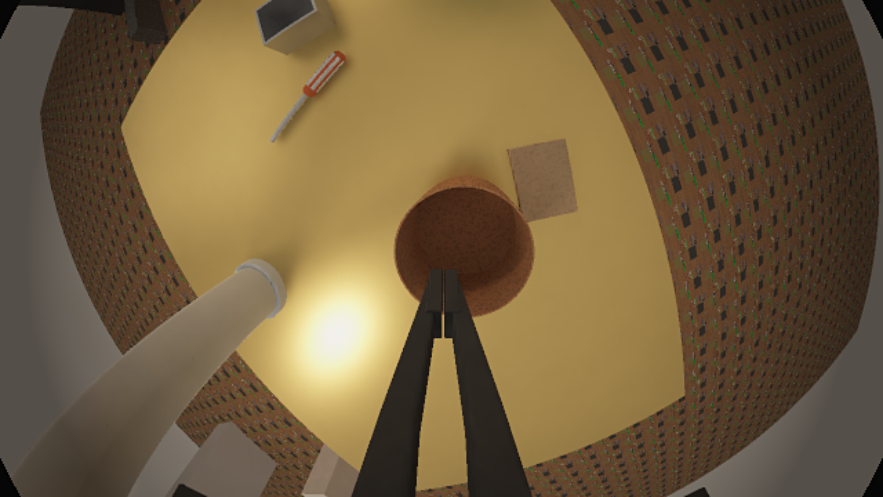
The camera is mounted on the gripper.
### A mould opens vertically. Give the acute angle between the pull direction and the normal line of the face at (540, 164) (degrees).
0°.

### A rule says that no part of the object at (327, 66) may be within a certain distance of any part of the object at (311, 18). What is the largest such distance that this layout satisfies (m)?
0.037m.

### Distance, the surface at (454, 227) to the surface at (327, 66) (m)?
0.230m.

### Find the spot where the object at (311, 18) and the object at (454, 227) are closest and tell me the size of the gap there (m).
0.226m.

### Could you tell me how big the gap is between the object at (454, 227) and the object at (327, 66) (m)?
0.173m.

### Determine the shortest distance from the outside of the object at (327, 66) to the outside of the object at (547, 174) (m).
0.204m.

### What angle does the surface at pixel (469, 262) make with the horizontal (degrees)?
0°.

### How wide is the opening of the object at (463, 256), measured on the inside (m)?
0.114m.

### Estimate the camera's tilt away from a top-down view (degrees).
20°.

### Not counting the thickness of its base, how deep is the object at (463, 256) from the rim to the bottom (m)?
0.092m.

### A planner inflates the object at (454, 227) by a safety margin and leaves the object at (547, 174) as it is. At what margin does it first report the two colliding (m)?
0.005m.

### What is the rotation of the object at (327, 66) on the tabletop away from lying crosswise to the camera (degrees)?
44°.

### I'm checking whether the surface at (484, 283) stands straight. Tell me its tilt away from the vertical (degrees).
1°.

